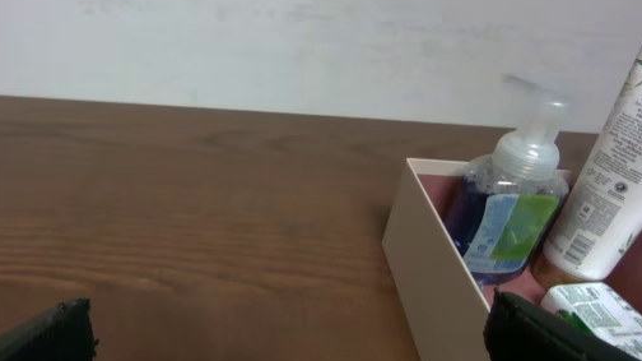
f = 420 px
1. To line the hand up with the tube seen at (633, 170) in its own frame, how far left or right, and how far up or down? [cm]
You'd move 24.2 cm right and 5.2 cm down.
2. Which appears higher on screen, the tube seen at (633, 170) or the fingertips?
The tube seen at (633, 170) is higher in the image.
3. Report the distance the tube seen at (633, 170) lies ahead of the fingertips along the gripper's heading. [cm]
About 18.3 cm, forward only.
